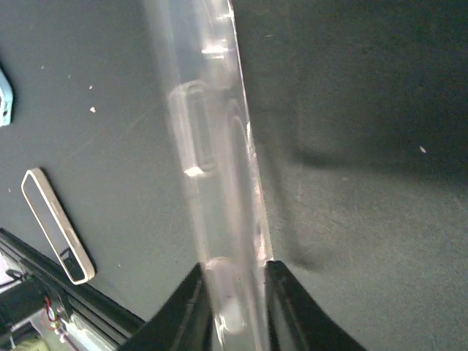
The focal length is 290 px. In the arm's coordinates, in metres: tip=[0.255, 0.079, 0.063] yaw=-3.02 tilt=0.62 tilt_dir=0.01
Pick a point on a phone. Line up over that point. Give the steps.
Phone: at (38, 191)
Going straight down, the gripper lands at: (306, 209)
Offset right in the image ~ -0.331 m
Offset up in the image ~ -0.077 m (measured in the arm's xy plane; from this camera angle, the point appears above the landing spot)
Image right, in the arm's axes = (cos(yaw), sin(yaw)) = (cos(-3.02), sin(-3.02)) = (-0.993, -0.121)
Image up, in the arm's axes = (-sin(yaw), cos(yaw)) = (0.121, -0.993)
Move = offset right * image right + offset up * image up = -0.331 * (-0.993, -0.121) + (-0.077) * (0.121, -0.993) = (0.319, 0.117) m
Goal = tip + move = (0.255, 0.079) + (0.319, 0.117) = (0.574, 0.196) m
Distance to move = sqrt(0.319**2 + 0.117**2) = 0.340 m
Lined up already (within 0.02 m)? 0.340 >= 0.02, so no
